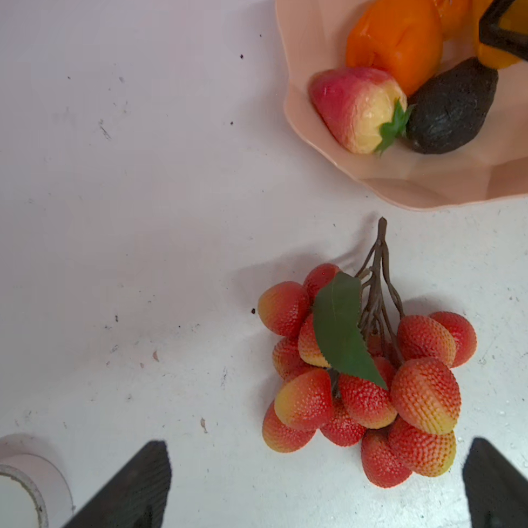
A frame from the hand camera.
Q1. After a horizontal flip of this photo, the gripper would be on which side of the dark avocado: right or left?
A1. Right

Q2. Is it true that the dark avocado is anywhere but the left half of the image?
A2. Yes

